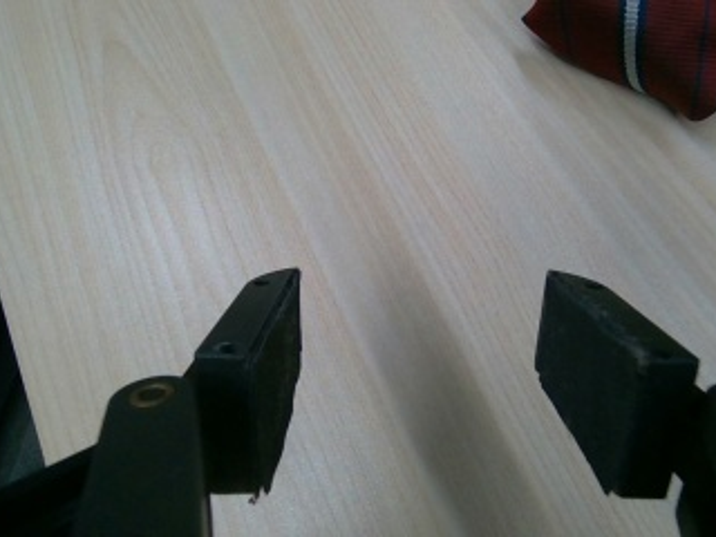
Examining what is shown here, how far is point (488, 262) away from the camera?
153 mm

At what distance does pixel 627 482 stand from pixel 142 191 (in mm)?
168

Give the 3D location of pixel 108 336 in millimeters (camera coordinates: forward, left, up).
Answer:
(165, 83, -23)

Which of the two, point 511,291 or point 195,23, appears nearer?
point 511,291

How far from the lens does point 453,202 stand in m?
0.16

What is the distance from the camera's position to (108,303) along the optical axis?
168mm

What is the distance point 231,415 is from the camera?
7.1 cm

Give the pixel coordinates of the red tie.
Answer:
(705, 43)

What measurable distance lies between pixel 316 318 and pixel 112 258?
0.249 ft

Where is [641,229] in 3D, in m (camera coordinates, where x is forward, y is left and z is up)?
(0.148, -0.088, 0.012)

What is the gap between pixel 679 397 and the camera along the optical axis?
67mm

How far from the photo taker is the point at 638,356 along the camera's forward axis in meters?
0.07

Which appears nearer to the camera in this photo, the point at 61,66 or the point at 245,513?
the point at 245,513

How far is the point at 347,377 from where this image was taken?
151 mm

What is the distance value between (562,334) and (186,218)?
13.0 cm

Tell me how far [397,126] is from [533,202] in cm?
5.3

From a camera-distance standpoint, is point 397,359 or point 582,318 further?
point 397,359

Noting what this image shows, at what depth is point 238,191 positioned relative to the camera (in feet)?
0.56
